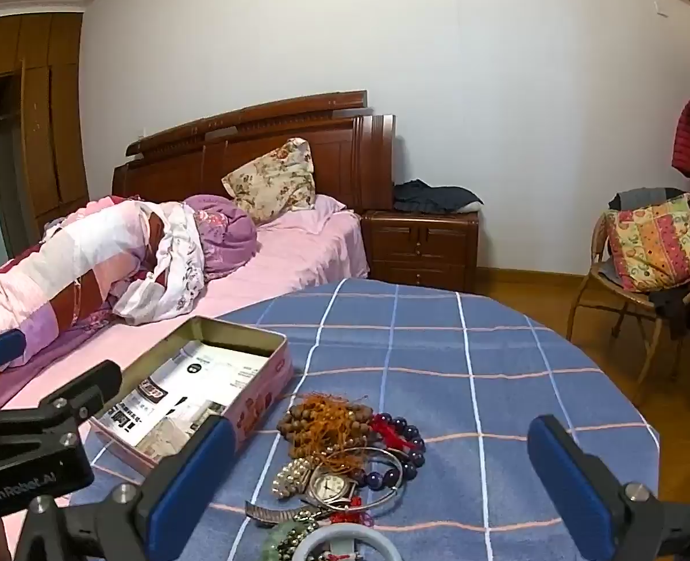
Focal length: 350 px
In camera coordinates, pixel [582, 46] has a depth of 1.25 m.
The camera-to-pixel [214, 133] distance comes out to 1.90 m.
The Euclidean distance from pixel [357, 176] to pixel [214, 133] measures 0.96 m.
